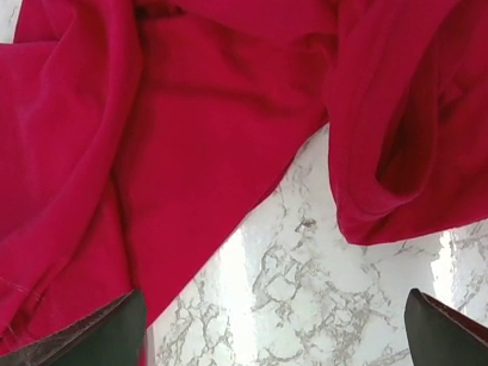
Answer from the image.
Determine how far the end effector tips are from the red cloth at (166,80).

16.5 cm, roughly.

